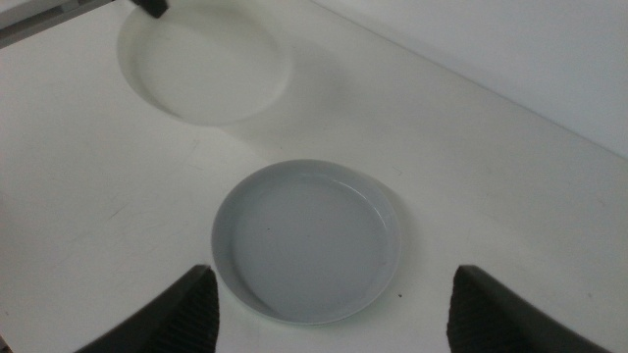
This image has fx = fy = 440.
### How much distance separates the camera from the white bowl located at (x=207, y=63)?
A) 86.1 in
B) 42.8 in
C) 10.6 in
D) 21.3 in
D

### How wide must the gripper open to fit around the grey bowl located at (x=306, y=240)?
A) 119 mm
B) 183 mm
B

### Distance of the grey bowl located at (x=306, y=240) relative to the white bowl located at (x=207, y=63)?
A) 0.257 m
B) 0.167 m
A

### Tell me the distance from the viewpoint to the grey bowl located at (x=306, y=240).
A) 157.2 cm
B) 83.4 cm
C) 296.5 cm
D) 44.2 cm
D

